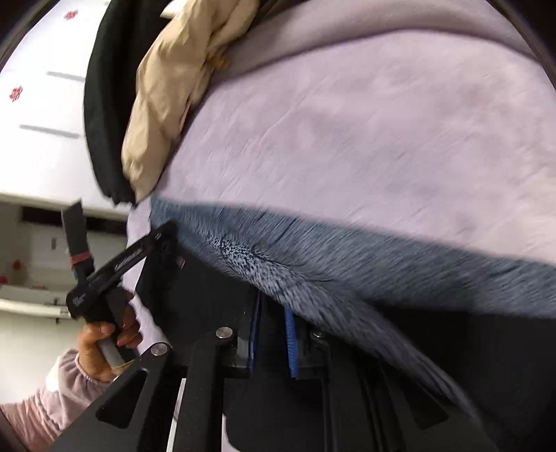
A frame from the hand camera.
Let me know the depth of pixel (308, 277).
10.3 cm
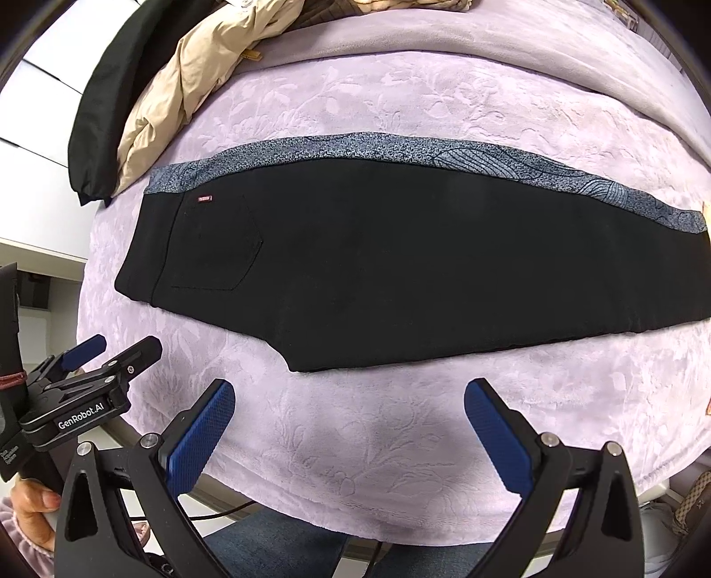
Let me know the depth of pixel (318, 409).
21.6 cm
